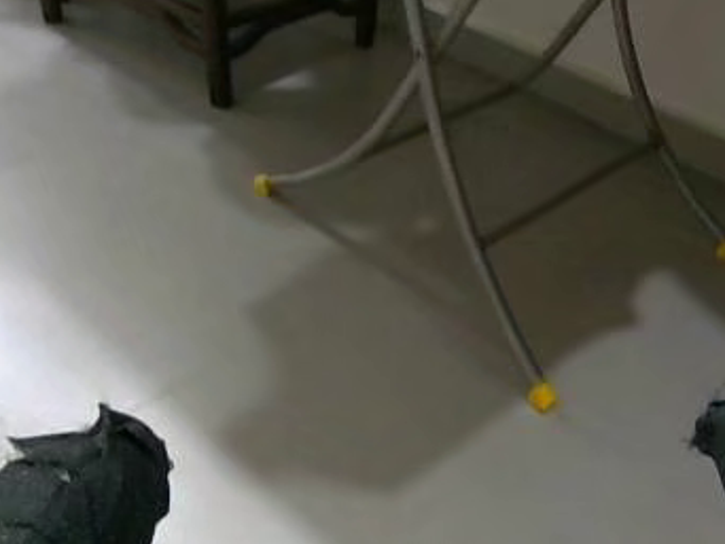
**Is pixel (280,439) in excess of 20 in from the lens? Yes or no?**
Yes

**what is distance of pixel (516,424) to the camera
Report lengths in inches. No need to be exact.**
Roughly 39 in from the viewpoint.

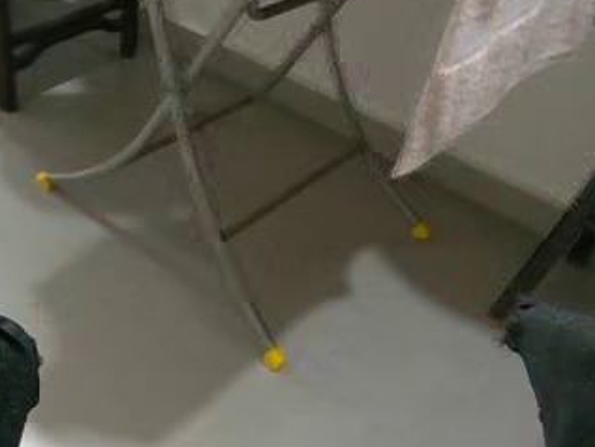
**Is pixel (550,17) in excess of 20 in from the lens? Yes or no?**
Yes

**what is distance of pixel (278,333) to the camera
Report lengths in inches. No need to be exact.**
Roughly 47 in from the viewpoint.

